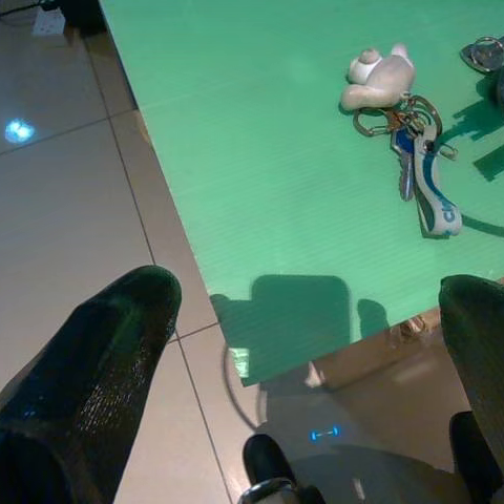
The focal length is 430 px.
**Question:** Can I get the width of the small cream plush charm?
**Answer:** Around 3.8 cm, I'd say.

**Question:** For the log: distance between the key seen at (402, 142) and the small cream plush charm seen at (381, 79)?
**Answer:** 3.9 cm

